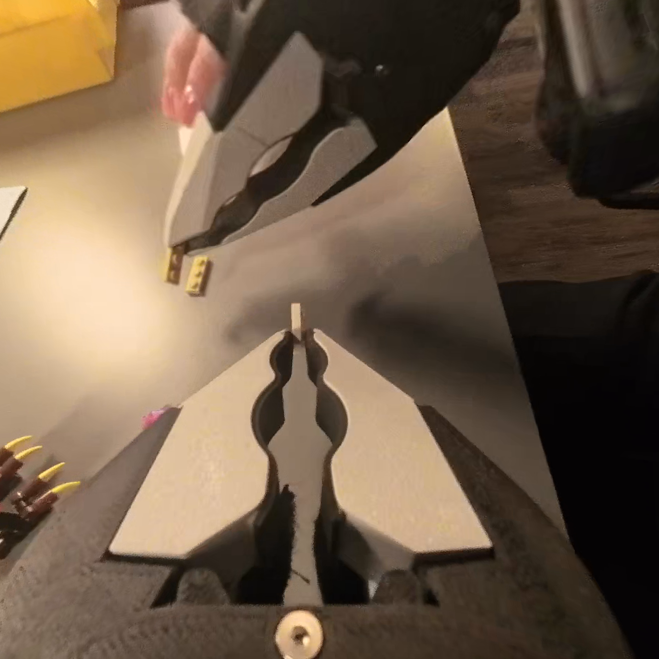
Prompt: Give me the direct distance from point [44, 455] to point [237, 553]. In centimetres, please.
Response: around 16.7 centimetres

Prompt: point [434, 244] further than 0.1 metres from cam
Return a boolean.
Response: true

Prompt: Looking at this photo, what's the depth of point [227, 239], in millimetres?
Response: around 187 millimetres

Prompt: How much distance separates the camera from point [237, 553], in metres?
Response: around 0.063 metres

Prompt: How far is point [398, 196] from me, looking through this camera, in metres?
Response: around 0.240 metres

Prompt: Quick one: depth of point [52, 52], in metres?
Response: around 0.321 metres

